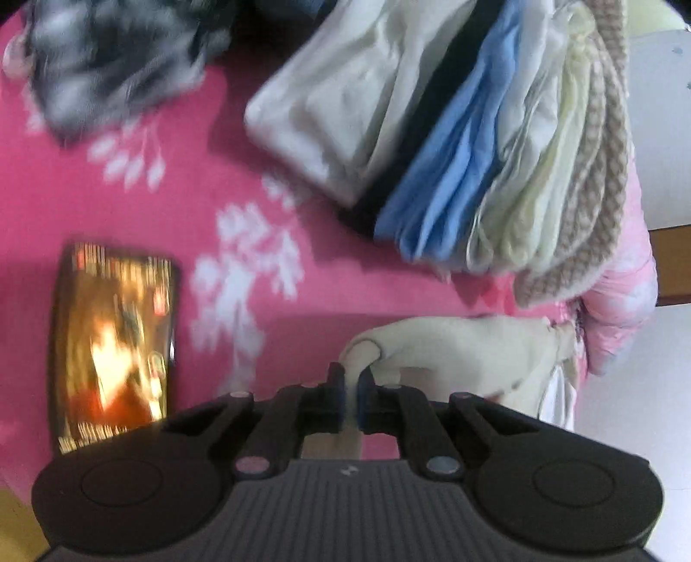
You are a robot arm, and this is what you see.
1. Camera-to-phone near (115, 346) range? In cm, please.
~14 cm.
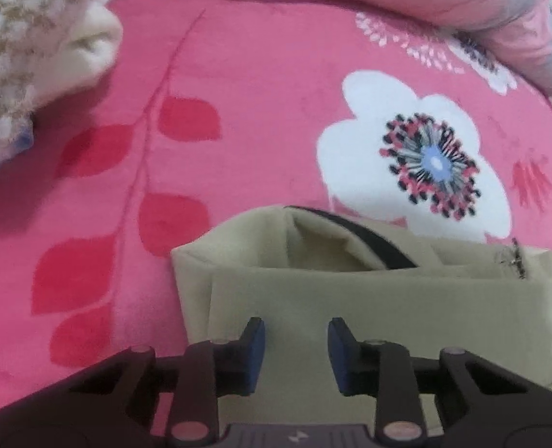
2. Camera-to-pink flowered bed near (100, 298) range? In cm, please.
~17 cm.
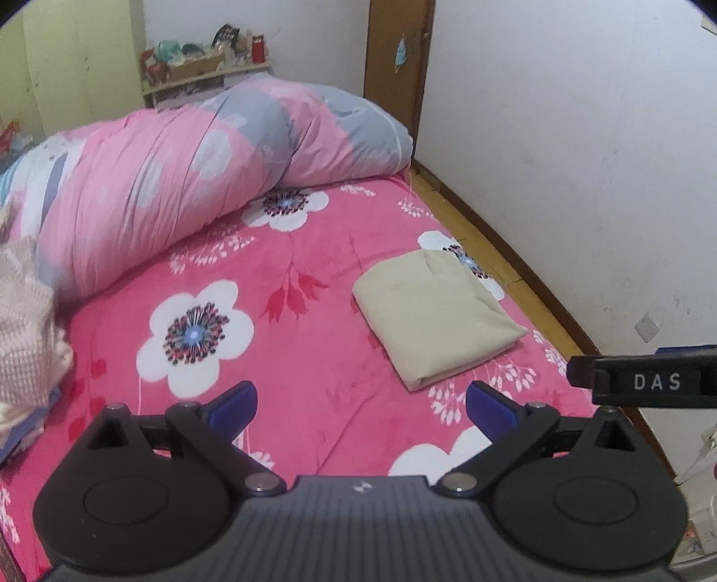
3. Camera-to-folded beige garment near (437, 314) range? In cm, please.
~55 cm.
